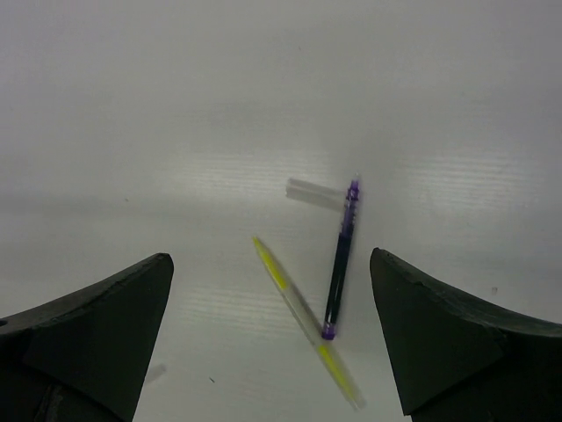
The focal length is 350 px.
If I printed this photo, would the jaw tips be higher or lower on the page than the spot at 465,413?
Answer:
The jaw tips are higher in the photo.
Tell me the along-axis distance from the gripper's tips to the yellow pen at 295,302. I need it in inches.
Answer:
Estimated 1.4 inches.
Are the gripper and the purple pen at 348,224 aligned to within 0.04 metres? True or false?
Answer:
false
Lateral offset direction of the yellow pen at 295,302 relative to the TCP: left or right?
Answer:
Easy: right.
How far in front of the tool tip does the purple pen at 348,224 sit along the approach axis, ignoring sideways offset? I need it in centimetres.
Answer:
Looks like 7.0 centimetres.
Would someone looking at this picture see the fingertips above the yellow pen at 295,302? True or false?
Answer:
True.
